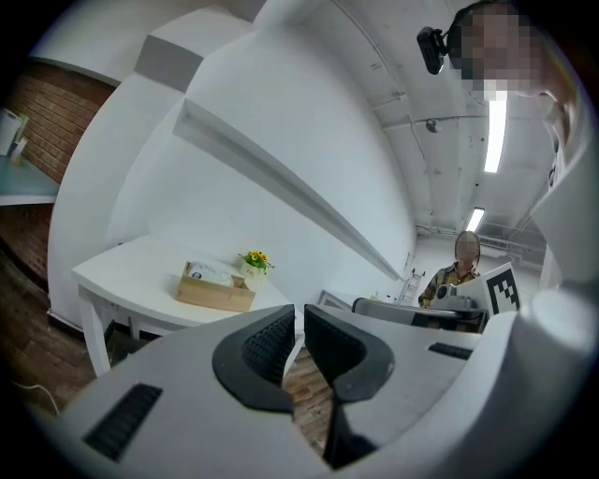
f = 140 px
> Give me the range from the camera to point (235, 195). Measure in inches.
32.2
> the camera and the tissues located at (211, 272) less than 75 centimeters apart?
Yes
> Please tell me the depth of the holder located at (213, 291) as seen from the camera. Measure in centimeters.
35.1
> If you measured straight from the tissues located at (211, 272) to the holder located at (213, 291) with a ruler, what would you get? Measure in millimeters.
66
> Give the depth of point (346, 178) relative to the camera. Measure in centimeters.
119.8
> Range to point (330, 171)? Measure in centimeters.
106.2
